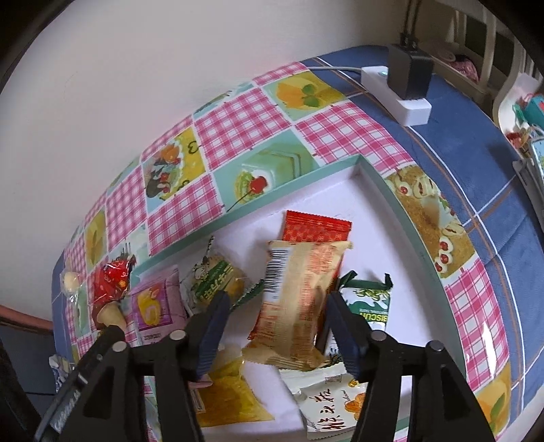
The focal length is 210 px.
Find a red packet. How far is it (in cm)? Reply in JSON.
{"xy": [316, 227], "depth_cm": 18.2}
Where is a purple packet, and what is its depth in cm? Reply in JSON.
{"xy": [156, 302], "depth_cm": 14.3}
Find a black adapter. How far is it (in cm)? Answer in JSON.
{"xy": [404, 91], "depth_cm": 15.9}
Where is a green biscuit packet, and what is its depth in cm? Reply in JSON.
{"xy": [368, 306], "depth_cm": 13.1}
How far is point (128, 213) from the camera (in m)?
0.295
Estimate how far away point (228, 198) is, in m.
0.235
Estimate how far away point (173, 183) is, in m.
0.275
